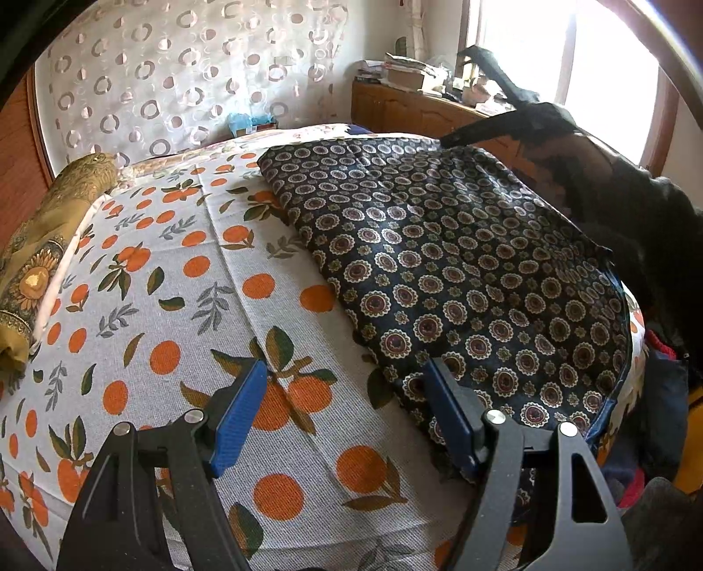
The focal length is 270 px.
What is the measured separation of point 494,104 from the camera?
1.078 metres

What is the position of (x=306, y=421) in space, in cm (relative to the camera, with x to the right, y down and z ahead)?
(-1.5, 5.1, 10.2)

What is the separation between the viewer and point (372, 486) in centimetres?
8.5

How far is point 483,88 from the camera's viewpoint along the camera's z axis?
1.101m

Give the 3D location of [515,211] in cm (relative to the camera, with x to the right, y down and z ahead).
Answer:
(15.6, -7.8, 20.6)

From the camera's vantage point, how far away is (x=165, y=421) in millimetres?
93

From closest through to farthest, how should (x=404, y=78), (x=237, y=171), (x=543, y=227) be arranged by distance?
(x=543, y=227), (x=237, y=171), (x=404, y=78)

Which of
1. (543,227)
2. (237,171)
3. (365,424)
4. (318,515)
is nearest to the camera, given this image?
(318,515)

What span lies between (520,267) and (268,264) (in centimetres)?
16.3

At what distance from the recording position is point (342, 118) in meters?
1.838

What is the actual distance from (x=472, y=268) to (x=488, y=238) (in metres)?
0.039

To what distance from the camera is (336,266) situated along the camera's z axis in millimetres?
153

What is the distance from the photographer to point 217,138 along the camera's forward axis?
1.509 meters

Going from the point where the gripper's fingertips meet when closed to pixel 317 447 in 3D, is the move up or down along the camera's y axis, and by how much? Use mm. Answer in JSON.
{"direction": "down", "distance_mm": 25}

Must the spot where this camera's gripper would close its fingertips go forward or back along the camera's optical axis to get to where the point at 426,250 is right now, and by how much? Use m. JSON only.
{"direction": "forward", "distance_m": 0.033}

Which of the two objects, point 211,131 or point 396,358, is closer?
point 396,358

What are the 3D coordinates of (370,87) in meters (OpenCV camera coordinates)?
(0.182, -1.519, 1.546)

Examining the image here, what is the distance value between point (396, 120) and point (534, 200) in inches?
66.32

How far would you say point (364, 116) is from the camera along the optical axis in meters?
1.748

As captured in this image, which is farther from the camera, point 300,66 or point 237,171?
point 300,66

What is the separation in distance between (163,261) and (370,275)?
0.465 feet

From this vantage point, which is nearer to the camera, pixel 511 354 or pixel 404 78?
pixel 511 354

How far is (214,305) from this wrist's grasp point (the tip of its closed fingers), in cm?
7.8

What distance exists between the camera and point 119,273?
150 mm

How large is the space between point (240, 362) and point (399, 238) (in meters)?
0.117

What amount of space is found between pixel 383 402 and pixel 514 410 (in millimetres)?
60

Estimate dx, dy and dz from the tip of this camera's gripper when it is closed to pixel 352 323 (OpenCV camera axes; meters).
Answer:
(0.004, -0.021, 0.007)
